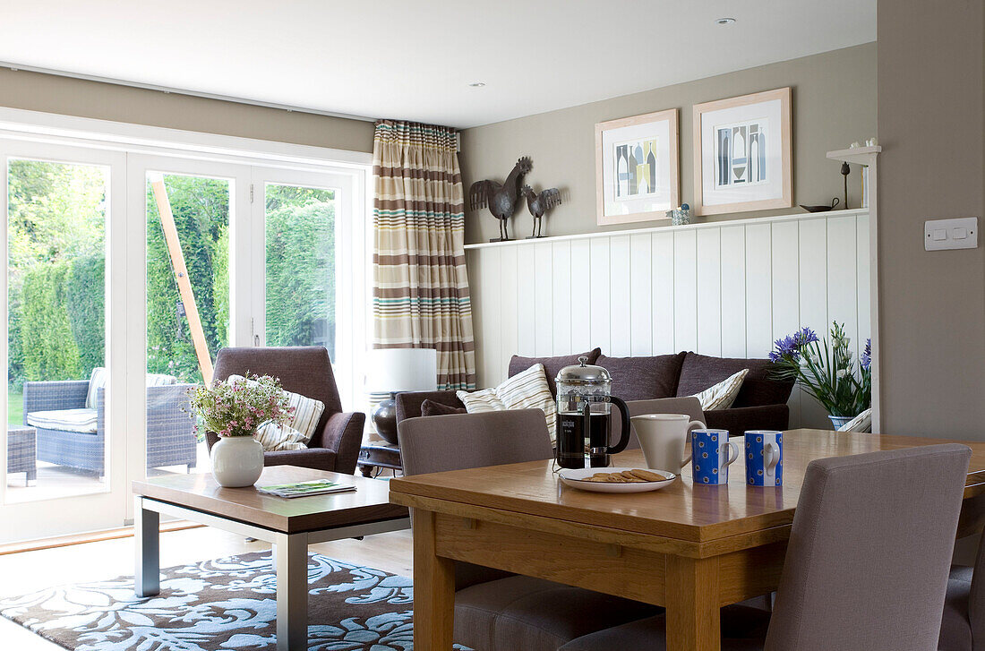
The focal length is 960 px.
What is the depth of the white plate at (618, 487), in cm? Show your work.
Endpoints: (559, 478), (676, 478)
Real size ≈ 21.4 cm
Apparent size = 676 - 559 = 117 px
Depth = focal length * real size / apparent size = 960 * 21.4 / 117 = 175.6 cm
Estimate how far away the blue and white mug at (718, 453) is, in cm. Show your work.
Endpoints: (714, 429), (714, 485)
Real size ≈ 10.6 cm
Apparent size = 485 - 429 = 56 px
Depth = focal length * real size / apparent size = 960 * 10.6 / 56 = 181.7 cm
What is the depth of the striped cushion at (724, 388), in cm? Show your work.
Endpoints: (696, 398), (748, 370)
Real size ≈ 28.7 cm
Apparent size = sqrt((748 - 696)^2 + (398 - 370)^2) = 59 px
Depth = focal length * real size / apparent size = 960 * 28.7 / 59 = 467.0 cm
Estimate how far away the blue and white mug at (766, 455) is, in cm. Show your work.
Endpoints: (763, 430), (763, 486)
Real size ≈ 10.4 cm
Apparent size = 486 - 430 = 56 px
Depth = focal length * real size / apparent size = 960 * 10.4 / 56 = 178.3 cm
